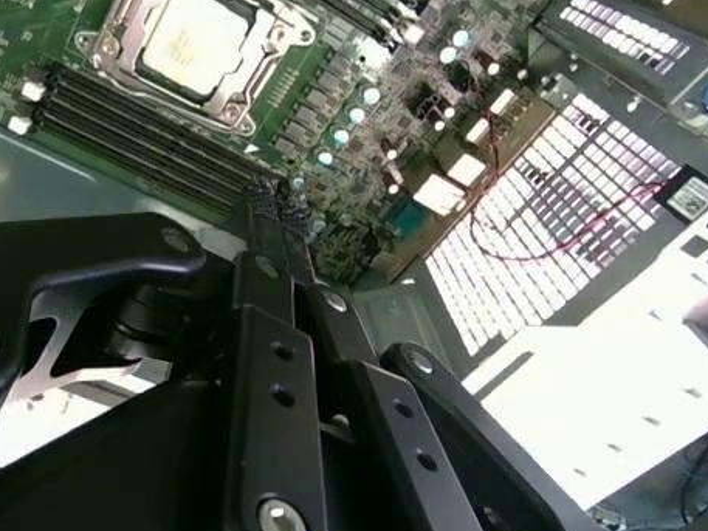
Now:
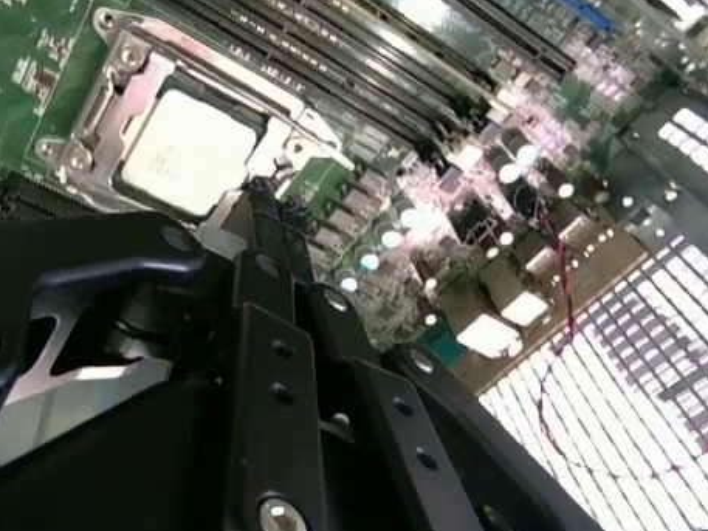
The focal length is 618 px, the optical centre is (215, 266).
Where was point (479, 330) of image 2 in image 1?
[430, 189]
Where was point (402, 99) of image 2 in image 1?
out of view
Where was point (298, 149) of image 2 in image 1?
[280, 35]
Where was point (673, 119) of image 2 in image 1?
[570, 4]
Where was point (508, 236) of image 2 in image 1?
[451, 110]
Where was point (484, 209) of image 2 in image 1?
[431, 90]
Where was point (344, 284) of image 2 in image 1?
[321, 157]
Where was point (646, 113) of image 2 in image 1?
[553, 4]
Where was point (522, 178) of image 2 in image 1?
[458, 60]
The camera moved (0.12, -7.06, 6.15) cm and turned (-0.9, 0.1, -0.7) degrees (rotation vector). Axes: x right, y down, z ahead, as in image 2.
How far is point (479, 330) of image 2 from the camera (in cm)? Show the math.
Same point in image 1: (430, 189)
Lens distortion: small
With the camera's turn undone = (430, 189) rotated by (0.9, -0.1, 0.7) degrees = (430, 182)
Disparity in y = 182 - 330 = -148 px
Pixels from centre = 182 - 266 = -84 px
Depth = (focal length × move down - pixels from centre × move ahead) / disparity = (618 × (-7.06) - (-84) × 6.15) / (-148) = (-4363.08 - (-516.6)) / (-148) = -3846.48 / (-148) = 26.0 cm
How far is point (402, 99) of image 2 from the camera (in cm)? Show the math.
Same point in image 1: out of view, so can't triangulate
Depth ≈ 22.4 cm
